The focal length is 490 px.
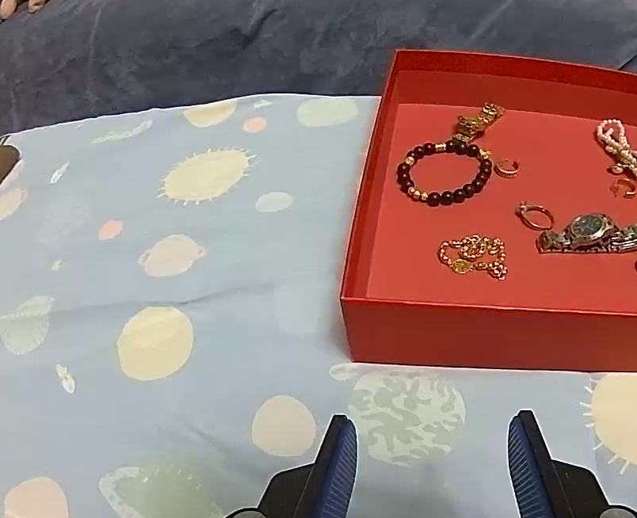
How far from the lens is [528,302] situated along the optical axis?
23.9cm

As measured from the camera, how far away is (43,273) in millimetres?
300

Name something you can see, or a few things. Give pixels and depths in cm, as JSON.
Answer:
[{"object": "red box", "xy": [579, 342], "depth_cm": 18.8}]

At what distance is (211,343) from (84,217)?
0.164 meters

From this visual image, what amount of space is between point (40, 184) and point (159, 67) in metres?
0.529

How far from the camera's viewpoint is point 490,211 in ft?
0.940

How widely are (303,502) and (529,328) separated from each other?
13.7 cm

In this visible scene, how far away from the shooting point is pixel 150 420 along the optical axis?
0.222 m

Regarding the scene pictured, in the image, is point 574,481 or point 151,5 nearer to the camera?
point 574,481

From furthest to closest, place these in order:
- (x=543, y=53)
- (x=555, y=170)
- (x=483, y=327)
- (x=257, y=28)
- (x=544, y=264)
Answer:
1. (x=257, y=28)
2. (x=543, y=53)
3. (x=555, y=170)
4. (x=544, y=264)
5. (x=483, y=327)

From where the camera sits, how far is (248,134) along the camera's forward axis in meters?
0.373

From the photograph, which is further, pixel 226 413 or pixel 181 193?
pixel 181 193

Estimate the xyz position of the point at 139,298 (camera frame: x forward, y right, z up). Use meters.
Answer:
(0.273, -0.105, -0.020)

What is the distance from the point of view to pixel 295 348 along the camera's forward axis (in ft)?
0.784

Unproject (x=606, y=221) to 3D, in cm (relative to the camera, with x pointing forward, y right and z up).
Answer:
(24.6, 16.3, 2.5)

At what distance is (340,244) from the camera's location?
0.282m

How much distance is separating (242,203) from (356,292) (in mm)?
123

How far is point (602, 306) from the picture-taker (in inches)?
9.03
